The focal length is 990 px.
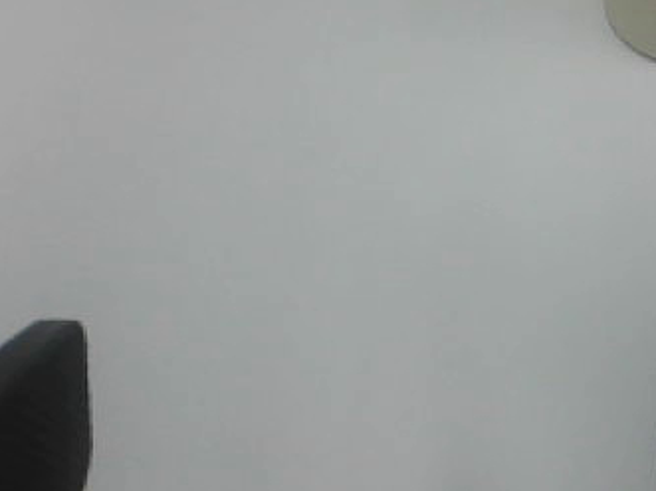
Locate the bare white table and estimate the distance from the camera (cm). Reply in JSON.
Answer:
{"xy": [240, 90], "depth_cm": 41.3}

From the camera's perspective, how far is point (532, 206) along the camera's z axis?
386 mm

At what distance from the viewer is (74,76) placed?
1.367 feet

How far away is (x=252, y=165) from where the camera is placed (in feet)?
1.30

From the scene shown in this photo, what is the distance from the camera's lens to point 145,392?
1.161 feet

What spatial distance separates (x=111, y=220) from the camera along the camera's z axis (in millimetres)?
385

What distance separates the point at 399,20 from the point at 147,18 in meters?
0.11

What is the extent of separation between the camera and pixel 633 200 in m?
0.39

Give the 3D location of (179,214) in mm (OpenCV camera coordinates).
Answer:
(-57, -12, 386)

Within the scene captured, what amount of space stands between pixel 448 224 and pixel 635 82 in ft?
0.36

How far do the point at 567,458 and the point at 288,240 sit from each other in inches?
4.99

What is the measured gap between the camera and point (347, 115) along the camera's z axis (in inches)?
16.01

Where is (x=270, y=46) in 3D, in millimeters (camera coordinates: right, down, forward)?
(-25, -86, 424)

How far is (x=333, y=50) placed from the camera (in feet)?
1.39

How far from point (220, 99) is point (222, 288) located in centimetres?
8.6
